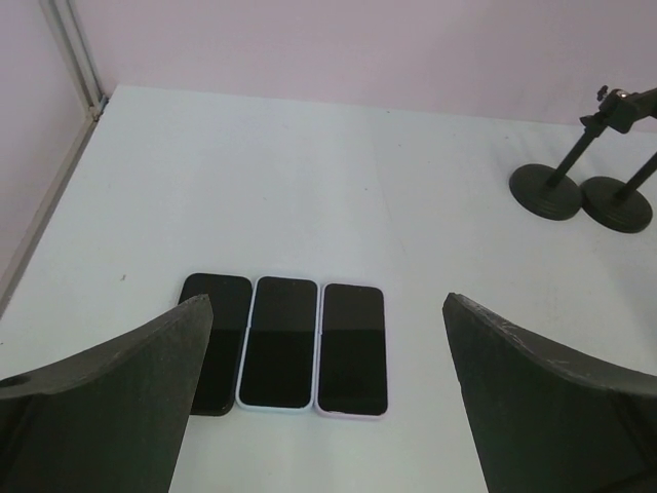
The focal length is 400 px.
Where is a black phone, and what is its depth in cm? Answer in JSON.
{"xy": [229, 292], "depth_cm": 44.7}
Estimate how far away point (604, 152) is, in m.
0.73
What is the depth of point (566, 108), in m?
0.74
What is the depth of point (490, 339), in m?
0.10
